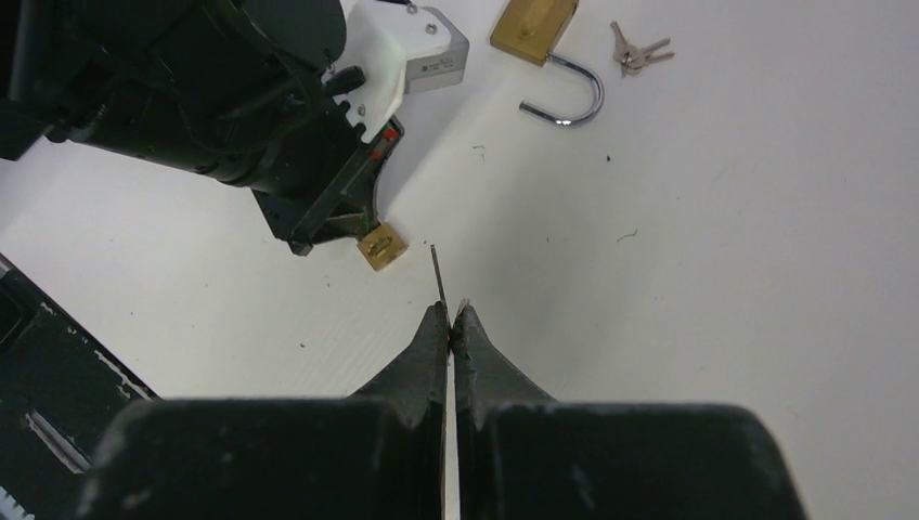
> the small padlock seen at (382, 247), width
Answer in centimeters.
Approx. 3.1 centimeters
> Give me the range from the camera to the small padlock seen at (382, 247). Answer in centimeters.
Approx. 35.9 centimeters
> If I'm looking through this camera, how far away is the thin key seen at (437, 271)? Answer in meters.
Approx. 0.362 meters
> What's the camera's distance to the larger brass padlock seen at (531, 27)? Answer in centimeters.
Approx. 38.9 centimeters
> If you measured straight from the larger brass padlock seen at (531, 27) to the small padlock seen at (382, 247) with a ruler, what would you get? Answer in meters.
Approx. 0.222 meters
